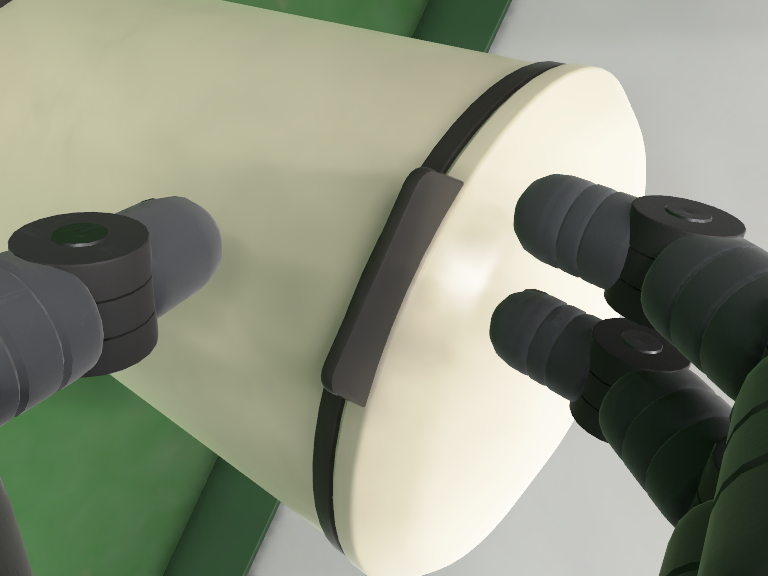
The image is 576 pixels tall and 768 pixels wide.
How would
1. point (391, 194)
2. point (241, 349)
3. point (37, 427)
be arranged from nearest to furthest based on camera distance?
point (391, 194) → point (241, 349) → point (37, 427)

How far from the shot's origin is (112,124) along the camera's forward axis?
27.7cm

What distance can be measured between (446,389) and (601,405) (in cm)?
7.3

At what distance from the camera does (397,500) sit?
21.5 centimetres

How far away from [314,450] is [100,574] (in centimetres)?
56.1

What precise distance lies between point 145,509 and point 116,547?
0.04m

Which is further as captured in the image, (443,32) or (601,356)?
(443,32)

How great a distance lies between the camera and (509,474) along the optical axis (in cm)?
25.9

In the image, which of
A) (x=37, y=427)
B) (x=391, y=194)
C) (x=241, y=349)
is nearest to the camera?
(x=391, y=194)

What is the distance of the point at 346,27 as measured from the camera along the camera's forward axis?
300 mm

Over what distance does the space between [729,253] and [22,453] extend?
22.23 inches

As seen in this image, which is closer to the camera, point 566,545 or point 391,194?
point 391,194

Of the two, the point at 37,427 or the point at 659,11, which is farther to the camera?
the point at 659,11

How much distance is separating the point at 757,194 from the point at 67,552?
71.4 centimetres

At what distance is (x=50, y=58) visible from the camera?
1.040 ft

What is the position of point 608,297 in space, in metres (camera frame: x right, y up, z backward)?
(0.047, -0.002, -0.131)

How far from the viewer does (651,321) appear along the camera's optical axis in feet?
0.39

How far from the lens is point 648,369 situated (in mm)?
128

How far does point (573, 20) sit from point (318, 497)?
601 millimetres

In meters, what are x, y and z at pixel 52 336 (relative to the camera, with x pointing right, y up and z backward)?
(-0.054, -0.008, -0.102)

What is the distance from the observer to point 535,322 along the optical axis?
0.15m

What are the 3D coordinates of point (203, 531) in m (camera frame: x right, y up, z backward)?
(-0.207, -0.280, -0.716)

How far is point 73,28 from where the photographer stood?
12.86 inches
